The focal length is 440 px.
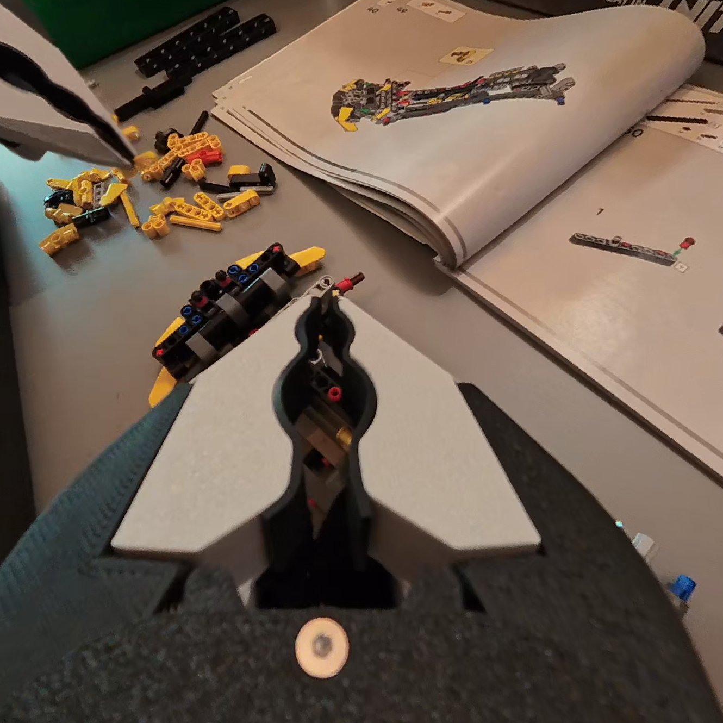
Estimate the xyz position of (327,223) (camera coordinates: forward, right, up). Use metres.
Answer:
(0.264, -0.023, 0.085)

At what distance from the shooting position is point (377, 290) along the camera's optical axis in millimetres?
238

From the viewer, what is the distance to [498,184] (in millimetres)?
217

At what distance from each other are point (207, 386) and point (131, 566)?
1.57 inches

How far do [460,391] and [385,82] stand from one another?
0.302 m

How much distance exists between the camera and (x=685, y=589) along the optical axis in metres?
0.158

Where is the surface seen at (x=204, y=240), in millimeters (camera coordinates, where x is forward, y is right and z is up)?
(271, -104, 79)

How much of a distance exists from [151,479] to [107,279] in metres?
0.245

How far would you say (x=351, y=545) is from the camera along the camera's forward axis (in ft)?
0.596

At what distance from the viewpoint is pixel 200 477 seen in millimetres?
73

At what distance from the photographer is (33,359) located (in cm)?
24.6

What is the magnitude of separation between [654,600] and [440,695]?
0.033 metres

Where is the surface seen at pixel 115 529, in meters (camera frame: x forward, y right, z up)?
(0.065, -0.038, -0.025)

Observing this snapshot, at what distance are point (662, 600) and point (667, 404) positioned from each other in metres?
0.155

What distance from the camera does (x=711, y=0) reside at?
0.257m

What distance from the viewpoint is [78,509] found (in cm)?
6.7

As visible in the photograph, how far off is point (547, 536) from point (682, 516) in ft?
0.470

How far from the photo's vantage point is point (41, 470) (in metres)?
0.214
